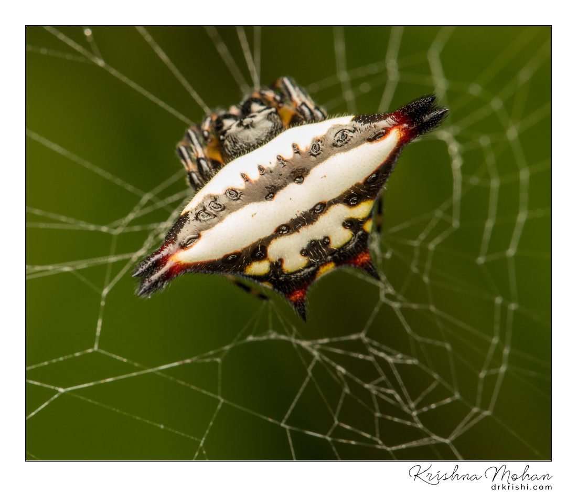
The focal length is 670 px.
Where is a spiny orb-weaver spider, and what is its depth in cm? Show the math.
Pixel: (284, 190)
Edges: (134, 275), (440, 107)
Size in pixels = √((440 − 134)² + (275 − 107)²) = 349 px
Real size ≈ 1.3 cm
Depth = focal length × real size / size in pixels = 670 × 1.3 / 349 = 2.5 cm
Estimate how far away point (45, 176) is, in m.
0.03
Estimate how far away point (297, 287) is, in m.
0.03
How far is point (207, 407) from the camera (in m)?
0.03
